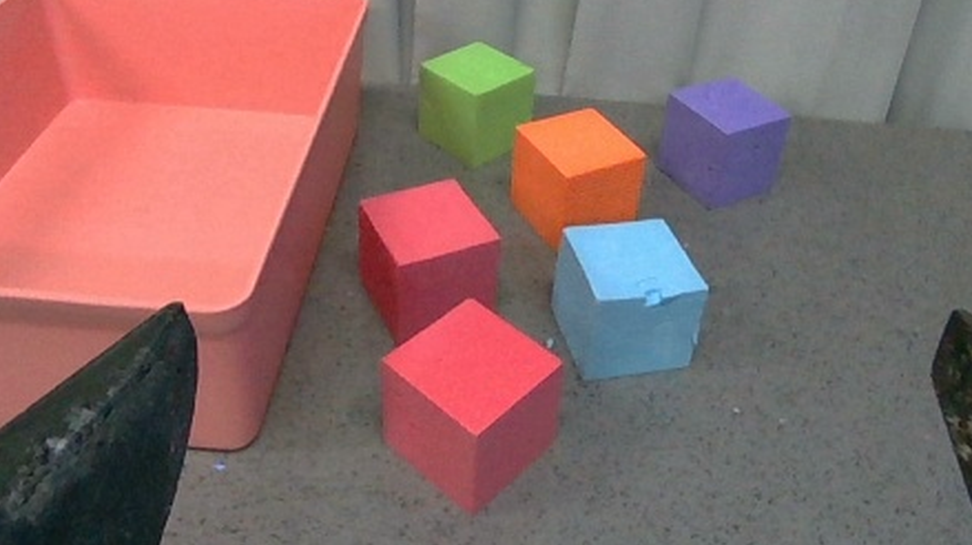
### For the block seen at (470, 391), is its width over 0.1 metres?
No

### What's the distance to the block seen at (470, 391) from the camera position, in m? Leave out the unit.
0.379

